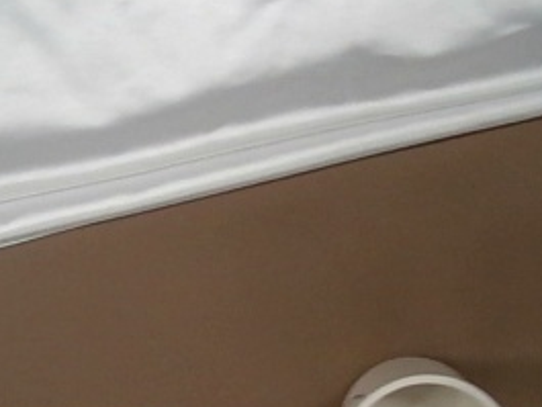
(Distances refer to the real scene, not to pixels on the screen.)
What's the spatial distance between the point at [538, 332] and the point at [534, 113]? About 13 cm apart.
what depth is the point at [35, 123] at It's 50 cm away.
Depth to the point at [291, 164], please. Its depth is about 49 cm.
How far back from the lens is the point at [534, 113]? 48 cm.
Checking: how far is the point at [68, 41] from my camera right now? 51 cm or so.
How far does the point at [35, 123] sit from the point at [88, 56]? Just about 5 cm.
Not the pixel distance, the real one: how far is the point at [68, 41] from the point at [291, 273]? ~20 cm
Is the point at [88, 56] at less than 100 cm from the camera? (Y/N) Y
